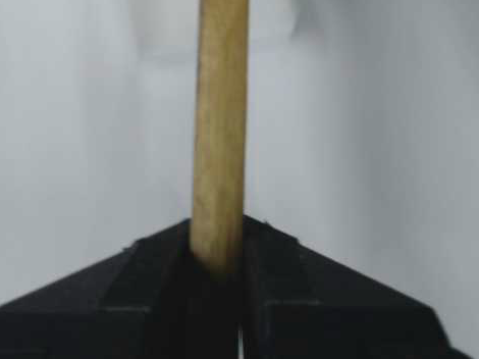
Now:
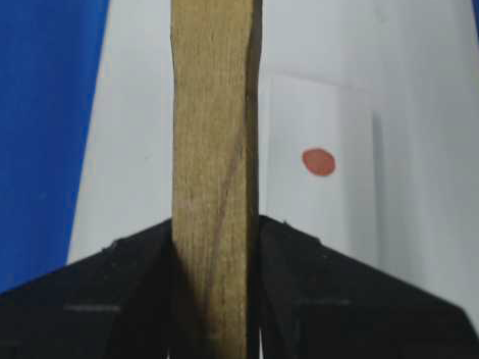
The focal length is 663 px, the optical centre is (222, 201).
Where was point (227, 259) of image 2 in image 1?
moved
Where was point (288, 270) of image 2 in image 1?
on the gripper
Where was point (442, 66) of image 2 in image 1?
out of view
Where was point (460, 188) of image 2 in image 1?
out of view
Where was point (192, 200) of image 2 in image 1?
moved
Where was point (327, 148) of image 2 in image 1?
out of view
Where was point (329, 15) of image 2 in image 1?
out of view
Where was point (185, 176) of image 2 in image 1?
moved
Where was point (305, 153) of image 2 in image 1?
out of view
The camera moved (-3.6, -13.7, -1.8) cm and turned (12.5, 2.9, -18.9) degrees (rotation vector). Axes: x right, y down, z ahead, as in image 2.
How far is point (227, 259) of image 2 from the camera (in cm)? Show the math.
In image 1: it moved, so can't triangulate
Estimated depth ≈ 12.3 cm
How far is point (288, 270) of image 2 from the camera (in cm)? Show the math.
In image 1: it moves with the camera, so can't triangulate
Estimated depth ≈ 9.9 cm
